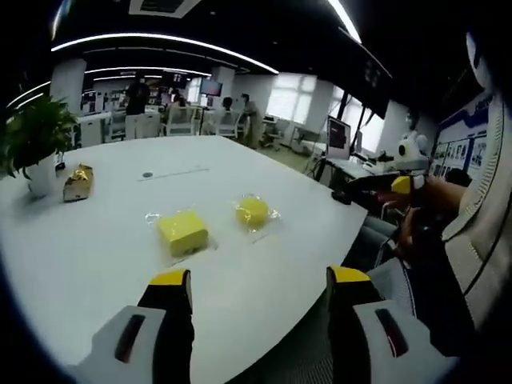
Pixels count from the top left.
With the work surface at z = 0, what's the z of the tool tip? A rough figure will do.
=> To bring its tips level with the work surface, the hand must descend 168 mm.
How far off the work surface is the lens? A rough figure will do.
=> The camera is 269 mm above the work surface.
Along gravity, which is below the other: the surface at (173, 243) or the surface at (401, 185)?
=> The one that's lower is the surface at (173, 243).
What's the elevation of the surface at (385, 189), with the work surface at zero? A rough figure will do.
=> The surface at (385, 189) is 203 mm above the work surface.
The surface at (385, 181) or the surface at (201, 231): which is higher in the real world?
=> The one that's higher is the surface at (385, 181).
